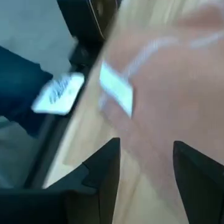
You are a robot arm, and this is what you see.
| lateral correction for the white label at (115, 90) | left |
| remaining stroke from the jaw tips to the white label at (115, 90) (m) | 0.062 |
| Wrist-cam up/down from the gripper's centerline toward the white label at (115, 90) | up |
